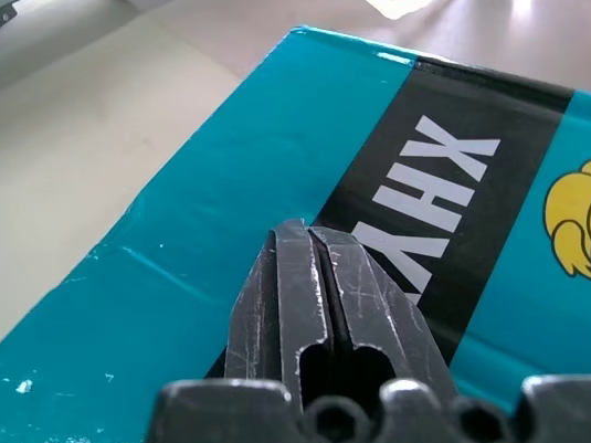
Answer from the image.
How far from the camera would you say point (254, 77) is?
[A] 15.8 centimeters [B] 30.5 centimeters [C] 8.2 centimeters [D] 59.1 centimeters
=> [A] 15.8 centimeters
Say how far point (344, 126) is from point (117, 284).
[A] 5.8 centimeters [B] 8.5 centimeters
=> [B] 8.5 centimeters
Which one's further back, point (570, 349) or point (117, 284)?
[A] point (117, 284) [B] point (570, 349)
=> [A] point (117, 284)
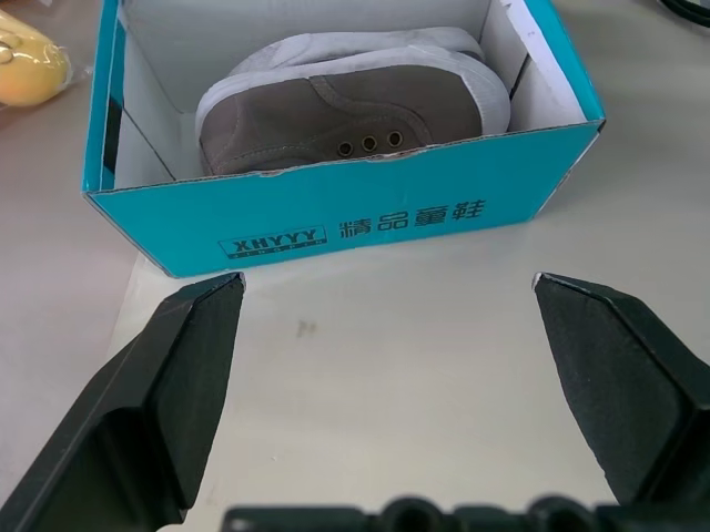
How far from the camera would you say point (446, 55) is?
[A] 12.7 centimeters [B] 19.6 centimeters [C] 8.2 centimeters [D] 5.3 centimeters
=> [B] 19.6 centimeters
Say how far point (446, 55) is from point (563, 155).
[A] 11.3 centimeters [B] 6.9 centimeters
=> [B] 6.9 centimeters
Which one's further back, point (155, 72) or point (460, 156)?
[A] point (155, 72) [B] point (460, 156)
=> [A] point (155, 72)
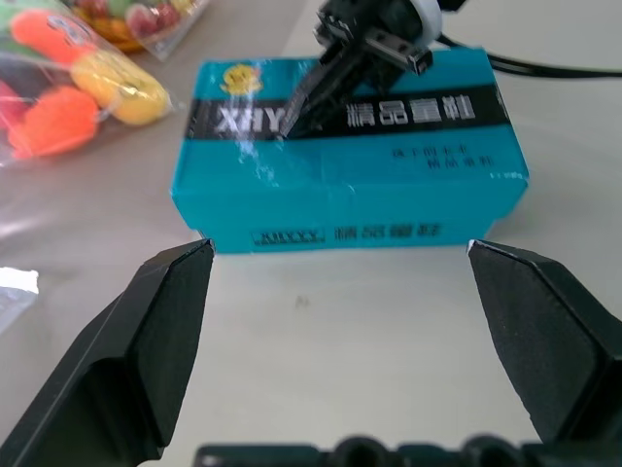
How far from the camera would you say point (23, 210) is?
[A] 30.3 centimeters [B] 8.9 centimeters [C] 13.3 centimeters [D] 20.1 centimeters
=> [A] 30.3 centimeters
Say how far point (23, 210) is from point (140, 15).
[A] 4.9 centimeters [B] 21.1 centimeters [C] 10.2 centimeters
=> [B] 21.1 centimeters
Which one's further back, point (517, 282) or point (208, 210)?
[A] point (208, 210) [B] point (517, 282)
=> [A] point (208, 210)
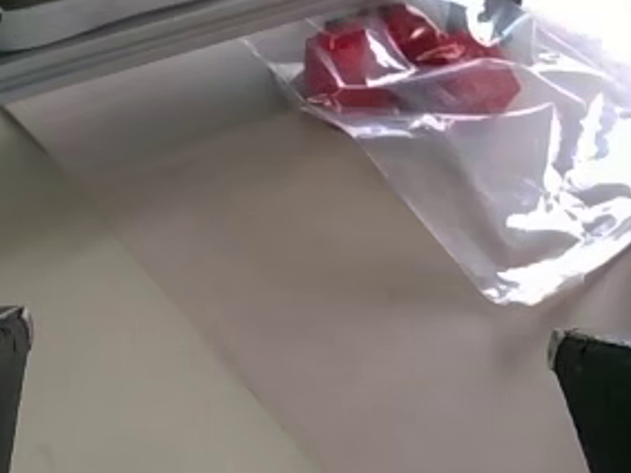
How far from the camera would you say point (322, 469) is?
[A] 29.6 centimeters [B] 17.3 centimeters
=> [A] 29.6 centimeters
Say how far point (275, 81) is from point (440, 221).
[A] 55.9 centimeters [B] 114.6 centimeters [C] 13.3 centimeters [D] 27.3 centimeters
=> [C] 13.3 centimeters
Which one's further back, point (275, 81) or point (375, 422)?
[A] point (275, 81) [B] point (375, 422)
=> [A] point (275, 81)
